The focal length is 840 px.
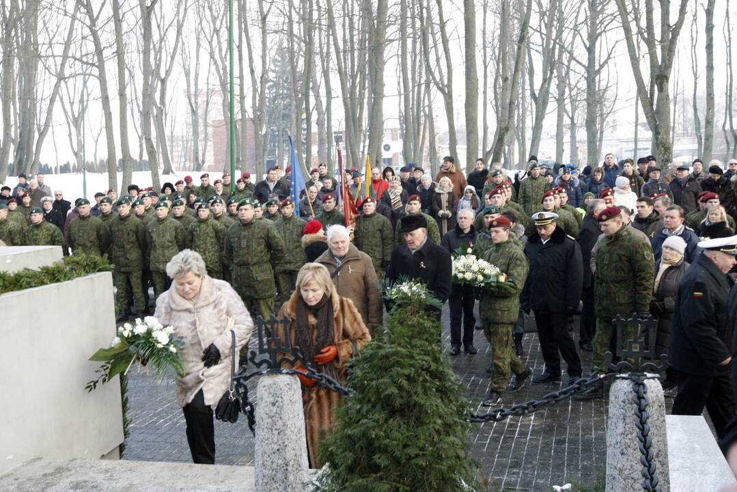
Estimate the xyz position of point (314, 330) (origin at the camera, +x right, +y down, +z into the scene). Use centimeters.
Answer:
(-40, 63, 627)

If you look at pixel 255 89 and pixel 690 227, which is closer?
pixel 690 227

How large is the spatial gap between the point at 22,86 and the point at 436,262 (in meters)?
42.2

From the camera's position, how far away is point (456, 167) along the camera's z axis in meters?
18.9

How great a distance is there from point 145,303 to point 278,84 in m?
43.5

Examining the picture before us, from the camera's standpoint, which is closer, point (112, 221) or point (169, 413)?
point (169, 413)

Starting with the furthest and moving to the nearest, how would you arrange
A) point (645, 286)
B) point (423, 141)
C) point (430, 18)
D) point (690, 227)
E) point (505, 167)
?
point (505, 167)
point (423, 141)
point (430, 18)
point (690, 227)
point (645, 286)

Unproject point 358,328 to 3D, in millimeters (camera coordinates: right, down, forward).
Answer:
(-73, 632, 6430)

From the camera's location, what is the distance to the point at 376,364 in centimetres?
394

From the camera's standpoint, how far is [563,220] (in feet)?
40.4

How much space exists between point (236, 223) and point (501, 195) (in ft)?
13.2

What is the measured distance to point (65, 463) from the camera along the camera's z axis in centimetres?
583

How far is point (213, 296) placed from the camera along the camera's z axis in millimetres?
6535

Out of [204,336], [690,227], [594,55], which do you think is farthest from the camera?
[594,55]

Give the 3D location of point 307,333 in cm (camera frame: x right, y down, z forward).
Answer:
(-46, 65, 620)

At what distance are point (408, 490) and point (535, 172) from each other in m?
14.2

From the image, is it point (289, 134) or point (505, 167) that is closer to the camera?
point (289, 134)

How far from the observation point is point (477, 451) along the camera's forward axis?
713cm

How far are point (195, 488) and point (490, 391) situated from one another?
4510 mm

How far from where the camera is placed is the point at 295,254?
13.9 m

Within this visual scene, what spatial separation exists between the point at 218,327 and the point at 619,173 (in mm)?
15340

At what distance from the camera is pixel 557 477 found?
647 cm

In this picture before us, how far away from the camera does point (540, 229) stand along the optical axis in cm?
926
